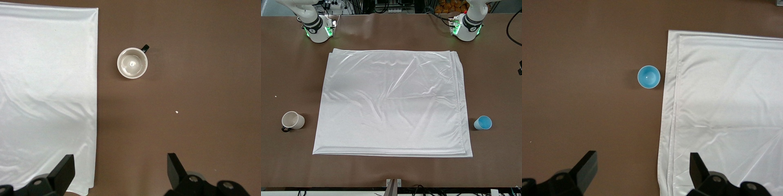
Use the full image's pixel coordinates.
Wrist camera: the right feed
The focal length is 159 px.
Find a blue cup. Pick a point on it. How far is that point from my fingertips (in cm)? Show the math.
Where the fingertips would meet: at (643, 159), depth ≈ 16.4 cm
Blue cup: at (649, 77), depth ≈ 60.8 cm
Forward = object depth − fingertip depth = 60.8 − 16.4 = 44.4 cm
Right of the fingertips ≈ -0.8 cm
Down from the fingertips ≈ -14.9 cm
Distance = √(forward² + right² + down²) = √(44.4² + (-0.8)² + (-14.9)²) = 46.8 cm
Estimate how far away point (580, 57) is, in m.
0.60
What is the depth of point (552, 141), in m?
0.63
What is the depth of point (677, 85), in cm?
61.6
